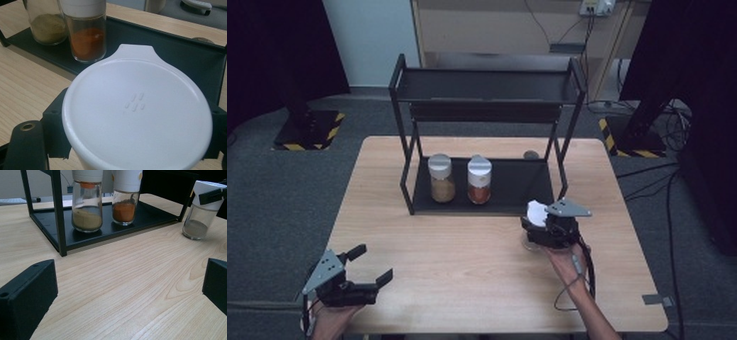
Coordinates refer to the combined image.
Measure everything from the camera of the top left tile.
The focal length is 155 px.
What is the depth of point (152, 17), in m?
0.448
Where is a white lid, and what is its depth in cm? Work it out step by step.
Pixel: (137, 109)
Opposite edges: (62, 107), (208, 107)
Apparent size = 208 - 62 = 146 px
Actual size ≈ 7.0 cm
Depth = focal length * actual size / apparent size = 155 * 7.0 / 146 = 7.4 cm
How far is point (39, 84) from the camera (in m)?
0.281
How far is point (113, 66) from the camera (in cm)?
9.0
